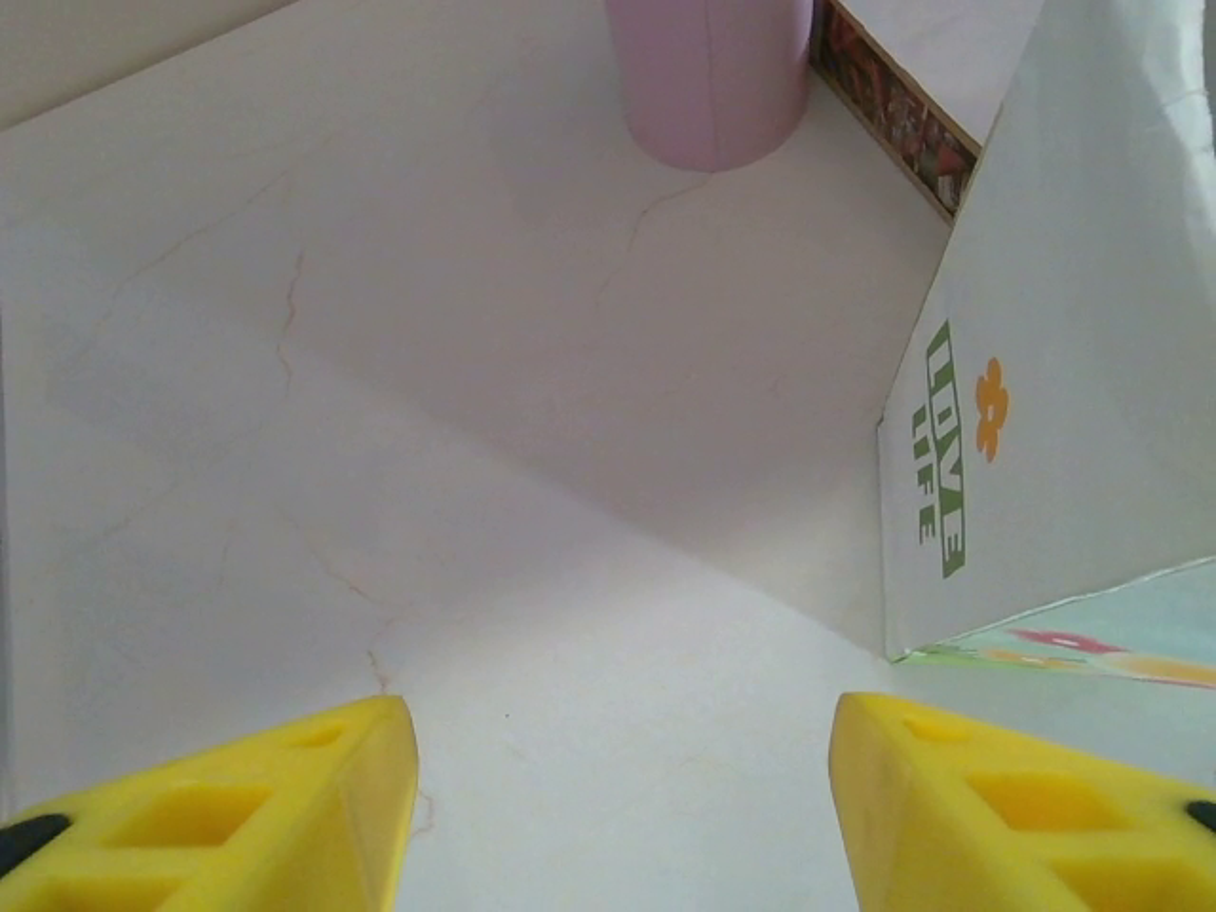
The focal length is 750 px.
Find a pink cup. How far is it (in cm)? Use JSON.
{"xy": [711, 67], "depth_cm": 35.4}
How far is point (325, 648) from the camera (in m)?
0.360
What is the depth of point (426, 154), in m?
0.460
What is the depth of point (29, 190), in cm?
51.3
